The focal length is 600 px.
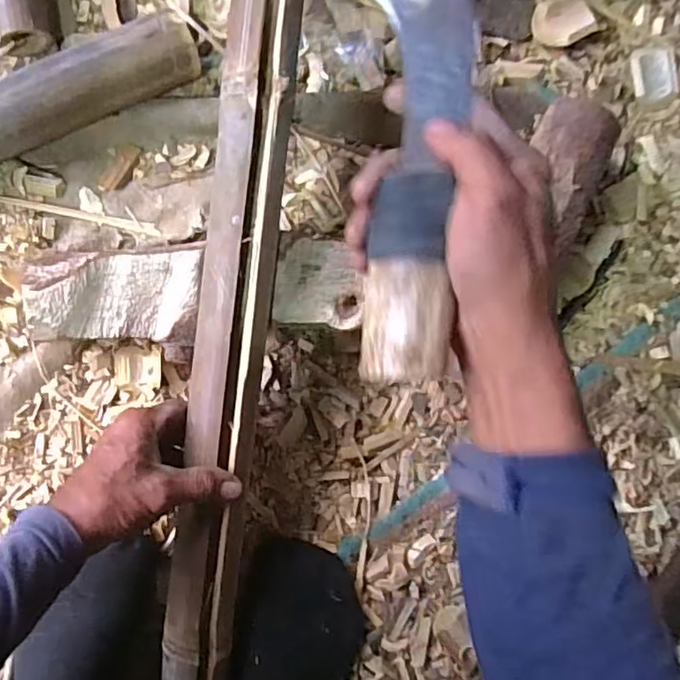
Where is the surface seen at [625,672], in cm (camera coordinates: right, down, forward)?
(12.8, 15.8, 30.8)

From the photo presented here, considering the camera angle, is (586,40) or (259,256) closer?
(259,256)

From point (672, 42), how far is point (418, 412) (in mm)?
426

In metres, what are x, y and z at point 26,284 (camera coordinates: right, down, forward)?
(-0.238, -0.042, 0.415)

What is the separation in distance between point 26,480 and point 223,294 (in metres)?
0.24

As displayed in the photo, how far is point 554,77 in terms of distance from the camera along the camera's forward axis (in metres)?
0.62

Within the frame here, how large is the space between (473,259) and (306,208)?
9.79 inches

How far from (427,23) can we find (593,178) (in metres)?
0.24

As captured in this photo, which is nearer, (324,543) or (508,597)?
(508,597)

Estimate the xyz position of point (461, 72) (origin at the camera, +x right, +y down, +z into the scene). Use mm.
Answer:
(60, -146, 360)

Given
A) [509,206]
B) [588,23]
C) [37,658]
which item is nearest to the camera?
[509,206]

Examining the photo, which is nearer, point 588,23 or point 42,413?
point 42,413

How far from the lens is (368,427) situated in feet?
1.84

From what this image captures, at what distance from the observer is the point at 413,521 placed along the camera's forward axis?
56.1 centimetres

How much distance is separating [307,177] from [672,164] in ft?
1.15

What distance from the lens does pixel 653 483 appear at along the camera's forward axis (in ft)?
2.09

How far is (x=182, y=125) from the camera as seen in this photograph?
50.3 cm

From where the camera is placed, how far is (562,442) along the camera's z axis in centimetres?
32.7

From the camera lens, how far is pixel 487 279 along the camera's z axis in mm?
318

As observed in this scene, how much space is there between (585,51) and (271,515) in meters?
0.52

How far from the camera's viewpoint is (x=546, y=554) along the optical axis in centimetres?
32.8

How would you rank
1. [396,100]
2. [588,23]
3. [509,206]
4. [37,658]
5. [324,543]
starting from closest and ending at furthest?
[509,206] → [396,100] → [37,658] → [324,543] → [588,23]

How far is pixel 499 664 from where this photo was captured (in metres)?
0.34
